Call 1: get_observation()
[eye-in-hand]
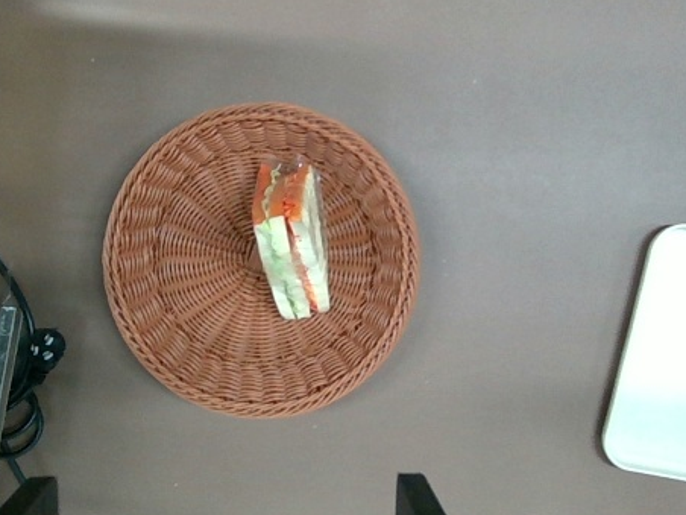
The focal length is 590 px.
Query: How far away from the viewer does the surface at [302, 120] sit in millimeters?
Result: Its depth is about 533 mm.
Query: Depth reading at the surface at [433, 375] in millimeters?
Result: It's roughly 618 mm from the lens.
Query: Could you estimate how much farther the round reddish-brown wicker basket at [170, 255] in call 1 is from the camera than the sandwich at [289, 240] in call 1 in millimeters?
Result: Approximately 90 mm.
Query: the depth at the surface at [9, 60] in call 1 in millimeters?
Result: The depth is 553 mm.
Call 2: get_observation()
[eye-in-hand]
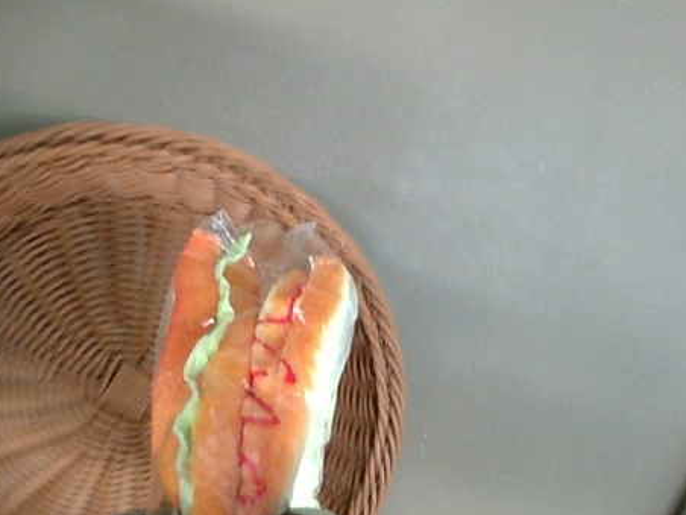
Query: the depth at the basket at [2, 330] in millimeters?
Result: The basket at [2, 330] sits about 306 mm away.
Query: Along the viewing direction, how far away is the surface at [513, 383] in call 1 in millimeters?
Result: That's 626 mm.
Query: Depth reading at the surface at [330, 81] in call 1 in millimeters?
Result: Close to 582 mm.
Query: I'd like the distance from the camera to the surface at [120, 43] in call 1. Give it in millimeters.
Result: Looks like 562 mm.
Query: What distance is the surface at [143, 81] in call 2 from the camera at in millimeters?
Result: I'd estimate 310 mm.
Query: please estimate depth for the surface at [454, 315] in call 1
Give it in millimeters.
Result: Approximately 614 mm.
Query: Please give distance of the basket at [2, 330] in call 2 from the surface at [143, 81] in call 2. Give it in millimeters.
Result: Straight line: 154 mm.
